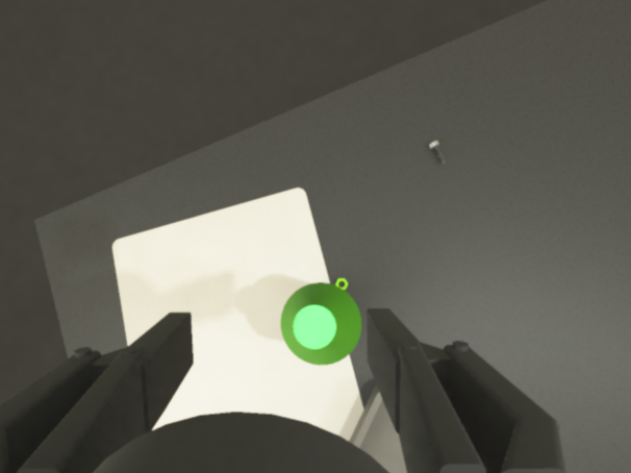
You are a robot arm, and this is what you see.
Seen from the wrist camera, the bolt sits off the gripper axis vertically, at 109 mm up.
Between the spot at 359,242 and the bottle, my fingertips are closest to the bottle.
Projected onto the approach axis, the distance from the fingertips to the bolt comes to 335 mm.
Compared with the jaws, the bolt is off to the right.
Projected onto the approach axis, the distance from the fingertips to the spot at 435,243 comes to 311 mm.
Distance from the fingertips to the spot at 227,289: 341 mm.
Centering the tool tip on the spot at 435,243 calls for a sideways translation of 171 mm to the right.
